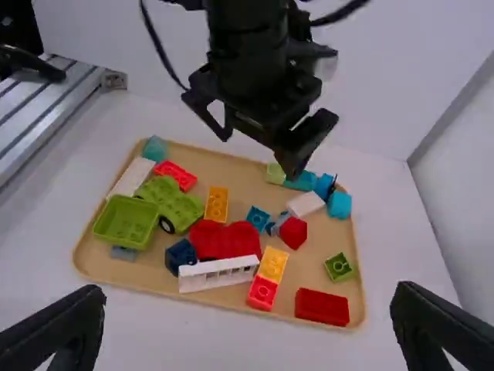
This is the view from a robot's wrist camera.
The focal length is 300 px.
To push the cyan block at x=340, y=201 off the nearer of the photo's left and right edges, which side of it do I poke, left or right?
left
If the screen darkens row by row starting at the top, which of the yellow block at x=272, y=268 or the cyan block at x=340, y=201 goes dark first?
the cyan block
